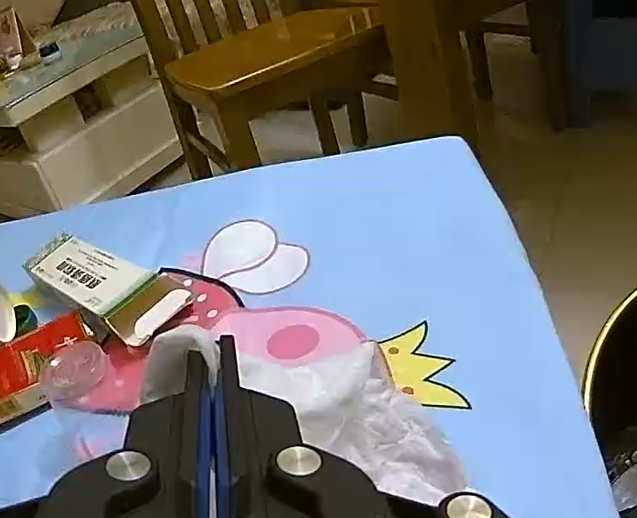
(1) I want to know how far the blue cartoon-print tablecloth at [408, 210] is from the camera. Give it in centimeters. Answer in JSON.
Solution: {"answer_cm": 38.2}
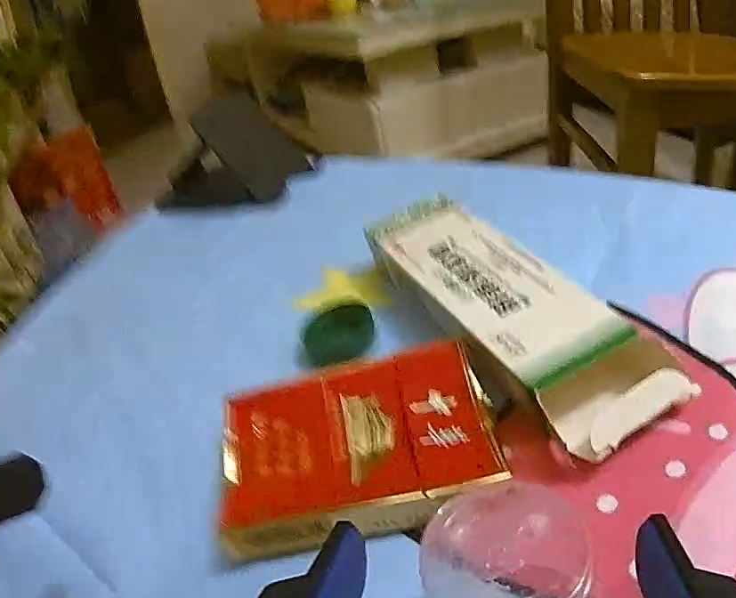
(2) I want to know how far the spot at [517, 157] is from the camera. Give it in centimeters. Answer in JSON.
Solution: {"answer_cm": 146.6}
